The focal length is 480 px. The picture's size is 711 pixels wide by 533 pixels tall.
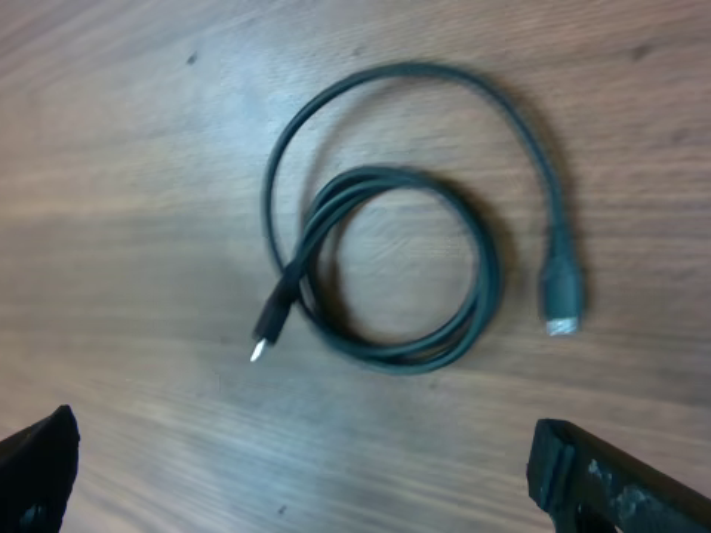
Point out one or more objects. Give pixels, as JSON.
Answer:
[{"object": "coiled cable", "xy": [405, 360]}]

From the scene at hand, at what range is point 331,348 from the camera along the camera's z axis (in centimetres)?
26.3

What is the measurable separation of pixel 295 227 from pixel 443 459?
0.142m

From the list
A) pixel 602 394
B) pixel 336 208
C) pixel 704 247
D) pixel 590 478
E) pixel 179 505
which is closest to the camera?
pixel 590 478

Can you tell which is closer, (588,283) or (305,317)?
(588,283)

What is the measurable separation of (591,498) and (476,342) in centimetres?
14.7

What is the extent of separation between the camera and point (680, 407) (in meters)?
0.198

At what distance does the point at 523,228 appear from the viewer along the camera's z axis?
21.2 centimetres

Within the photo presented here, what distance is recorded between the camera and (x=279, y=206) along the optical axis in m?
0.264

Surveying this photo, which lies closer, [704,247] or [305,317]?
[704,247]

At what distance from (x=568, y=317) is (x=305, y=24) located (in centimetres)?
18.5

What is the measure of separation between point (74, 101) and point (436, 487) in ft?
1.130

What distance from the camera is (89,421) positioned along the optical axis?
1.225ft

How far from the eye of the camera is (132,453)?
0.355 meters

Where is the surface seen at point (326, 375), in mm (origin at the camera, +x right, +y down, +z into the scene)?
(-17, 60, 266)

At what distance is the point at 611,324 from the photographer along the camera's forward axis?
20.4 cm

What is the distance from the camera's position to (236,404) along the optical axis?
0.300 m

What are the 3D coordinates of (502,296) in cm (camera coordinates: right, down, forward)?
(6.5, 1.3, 22.0)
